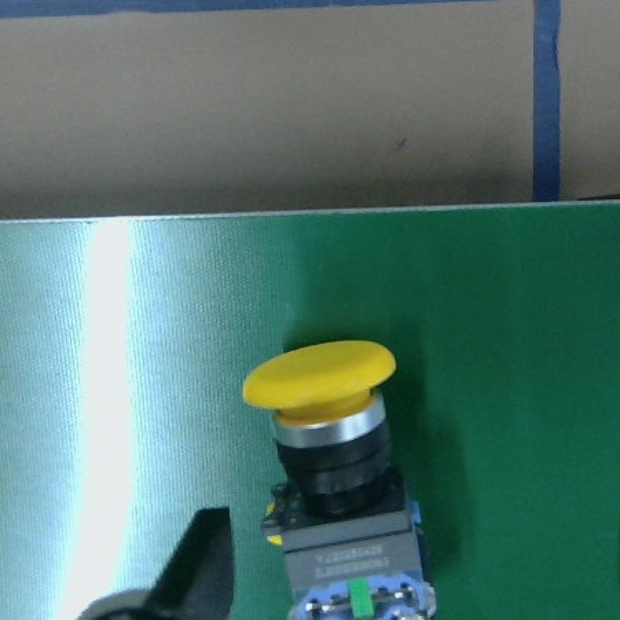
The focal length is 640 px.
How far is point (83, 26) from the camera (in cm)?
24.1
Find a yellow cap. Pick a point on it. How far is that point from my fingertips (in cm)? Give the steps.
Where the fingertips would meet: at (422, 520), depth ~ 16.0 cm
Yellow cap: at (322, 382), depth ~ 16.1 cm
Ahead = object depth - fingertip depth = 16.1 - 16.0 = 0.1 cm
Right of the fingertips ~ -2.5 cm
Down from the fingertips ~ -3.4 cm
Distance = sqrt(ahead**2 + right**2 + down**2) = sqrt(0.1**2 + (-2.5)**2 + (-3.4)**2) = 4.2 cm
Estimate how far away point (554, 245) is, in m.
0.180
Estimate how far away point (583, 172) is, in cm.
24.5
